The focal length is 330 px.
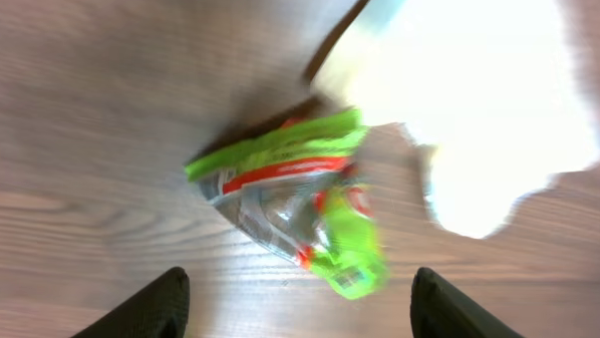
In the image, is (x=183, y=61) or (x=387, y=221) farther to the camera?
(x=387, y=221)

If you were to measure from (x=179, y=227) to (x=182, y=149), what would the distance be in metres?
0.073

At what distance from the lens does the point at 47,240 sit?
274 millimetres

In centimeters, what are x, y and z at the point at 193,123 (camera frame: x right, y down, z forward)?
(-8.0, -3.4, 24.1)

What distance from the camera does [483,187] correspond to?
0.228 meters

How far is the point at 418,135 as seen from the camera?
0.257 metres

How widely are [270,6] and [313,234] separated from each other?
0.500ft

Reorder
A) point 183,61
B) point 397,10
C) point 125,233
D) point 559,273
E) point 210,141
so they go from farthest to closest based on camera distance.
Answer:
1. point 559,273
2. point 125,233
3. point 210,141
4. point 183,61
5. point 397,10

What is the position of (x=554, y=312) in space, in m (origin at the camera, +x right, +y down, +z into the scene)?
(0.281, 0.159, 0.360)

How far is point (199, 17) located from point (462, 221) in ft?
0.786

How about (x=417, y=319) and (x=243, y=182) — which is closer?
(x=417, y=319)

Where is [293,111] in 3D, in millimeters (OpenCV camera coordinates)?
(-5, -42, 243)

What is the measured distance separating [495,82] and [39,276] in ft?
1.309

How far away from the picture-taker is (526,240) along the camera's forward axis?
0.313 meters

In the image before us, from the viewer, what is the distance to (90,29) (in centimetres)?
20.9

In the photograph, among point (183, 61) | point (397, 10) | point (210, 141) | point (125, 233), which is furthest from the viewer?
point (125, 233)

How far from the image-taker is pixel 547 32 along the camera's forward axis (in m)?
0.212

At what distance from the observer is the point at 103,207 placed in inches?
10.43

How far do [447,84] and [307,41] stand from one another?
9.5 cm

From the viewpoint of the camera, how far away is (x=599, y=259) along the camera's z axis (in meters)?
0.329

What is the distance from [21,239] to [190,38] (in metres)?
0.228

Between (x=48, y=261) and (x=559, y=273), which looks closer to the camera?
(x=48, y=261)

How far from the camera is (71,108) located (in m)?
0.230
